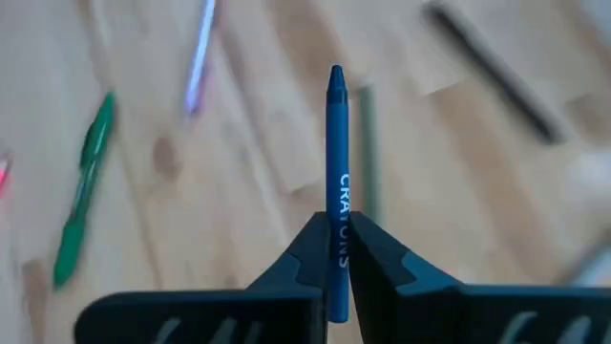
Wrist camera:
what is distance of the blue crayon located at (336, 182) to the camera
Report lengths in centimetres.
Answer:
9.7 centimetres
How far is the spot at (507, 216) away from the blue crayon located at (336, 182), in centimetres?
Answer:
16.8 centimetres
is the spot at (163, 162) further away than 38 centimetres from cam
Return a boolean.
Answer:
false
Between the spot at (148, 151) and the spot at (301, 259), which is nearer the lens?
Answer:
the spot at (301, 259)
